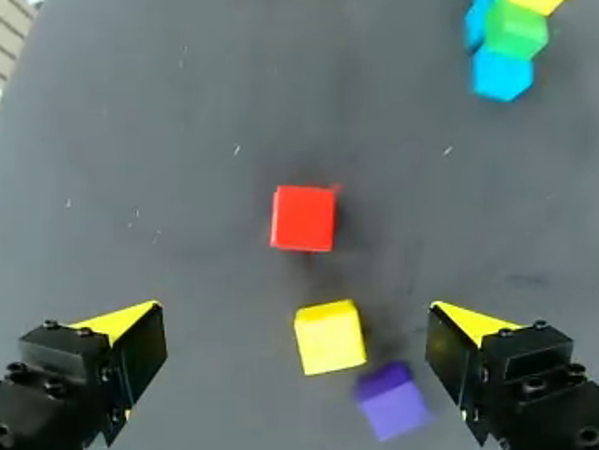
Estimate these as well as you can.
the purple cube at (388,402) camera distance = 17 centimeters
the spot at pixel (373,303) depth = 21 centimeters
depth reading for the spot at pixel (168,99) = 22 centimeters
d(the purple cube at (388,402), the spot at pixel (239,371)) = 9 centimeters
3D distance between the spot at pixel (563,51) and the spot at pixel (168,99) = 30 centimeters
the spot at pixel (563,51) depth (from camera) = 21 centimeters
